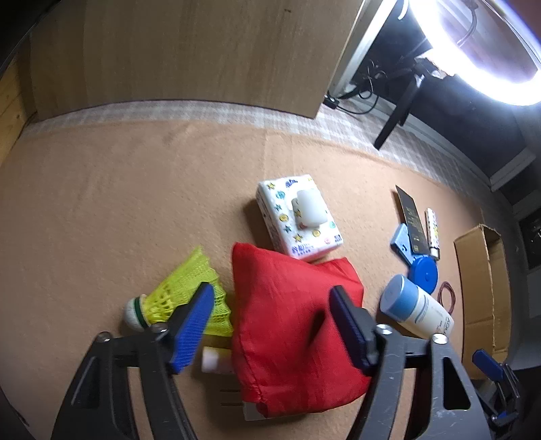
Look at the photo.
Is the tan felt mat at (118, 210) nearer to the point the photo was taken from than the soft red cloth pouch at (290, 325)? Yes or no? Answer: no
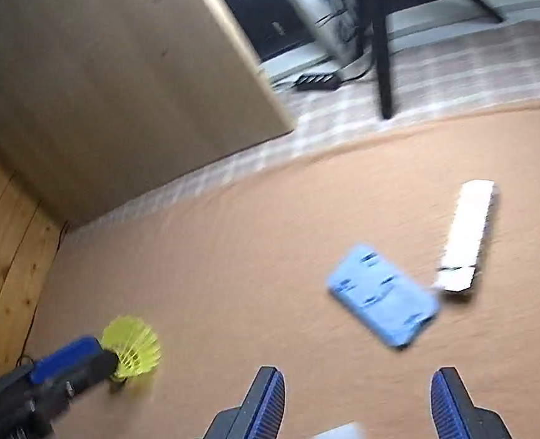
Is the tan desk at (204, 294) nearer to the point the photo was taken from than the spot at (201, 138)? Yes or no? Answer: yes
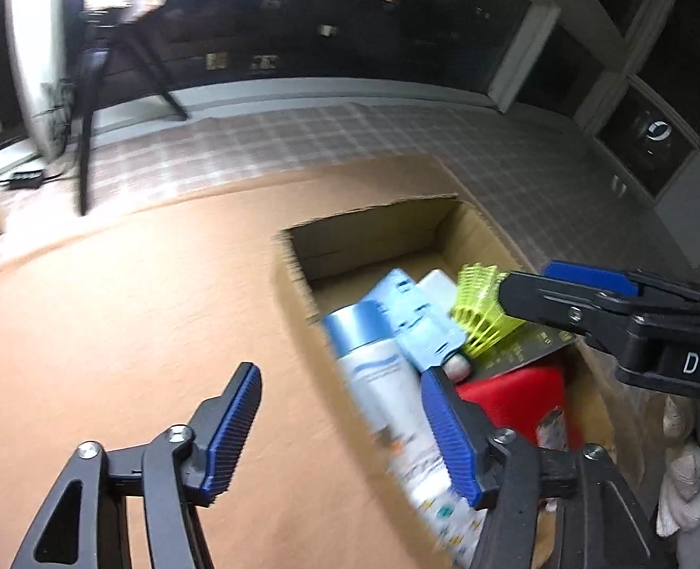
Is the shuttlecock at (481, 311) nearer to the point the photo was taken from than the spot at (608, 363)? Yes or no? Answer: yes
